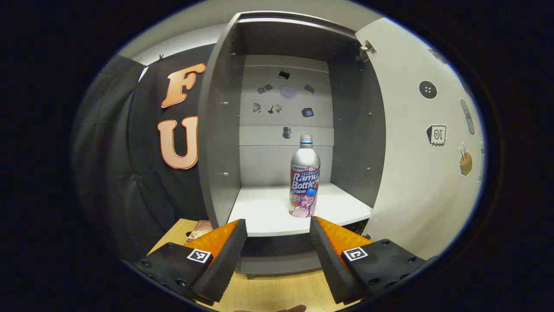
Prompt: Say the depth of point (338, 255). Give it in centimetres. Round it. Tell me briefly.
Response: In camera coordinates, point (338, 255) has a depth of 7 cm.

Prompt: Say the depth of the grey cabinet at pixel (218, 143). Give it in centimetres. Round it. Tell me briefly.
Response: In camera coordinates, the grey cabinet at pixel (218, 143) has a depth of 24 cm.

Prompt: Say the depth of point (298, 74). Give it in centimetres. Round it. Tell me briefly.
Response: In camera coordinates, point (298, 74) has a depth of 46 cm.

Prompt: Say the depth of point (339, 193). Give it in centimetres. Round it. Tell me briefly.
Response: In camera coordinates, point (339, 193) has a depth of 40 cm.

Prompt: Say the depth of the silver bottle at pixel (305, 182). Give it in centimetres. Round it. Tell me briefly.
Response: In camera coordinates, the silver bottle at pixel (305, 182) has a depth of 26 cm.

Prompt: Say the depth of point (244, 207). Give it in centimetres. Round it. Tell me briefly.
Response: In camera coordinates, point (244, 207) has a depth of 33 cm.

